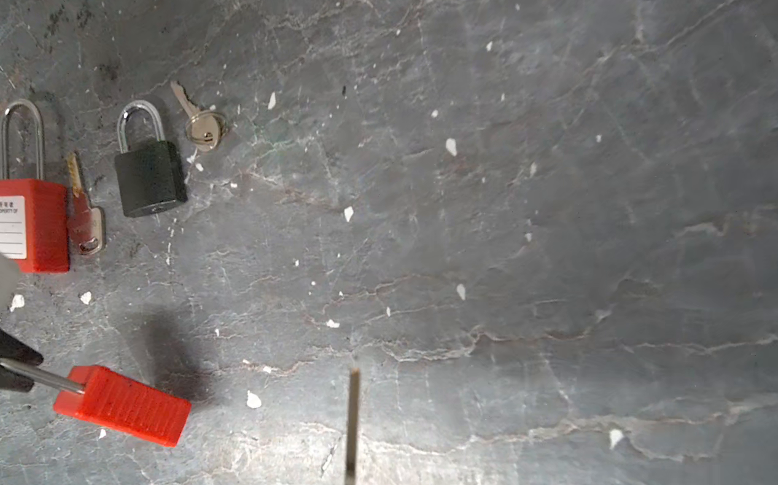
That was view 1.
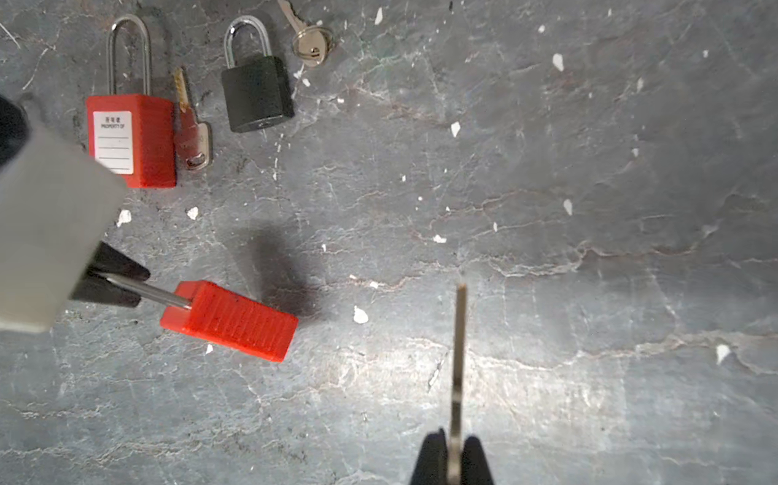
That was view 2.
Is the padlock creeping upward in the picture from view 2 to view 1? no
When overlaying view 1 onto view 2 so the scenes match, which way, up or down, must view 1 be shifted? up
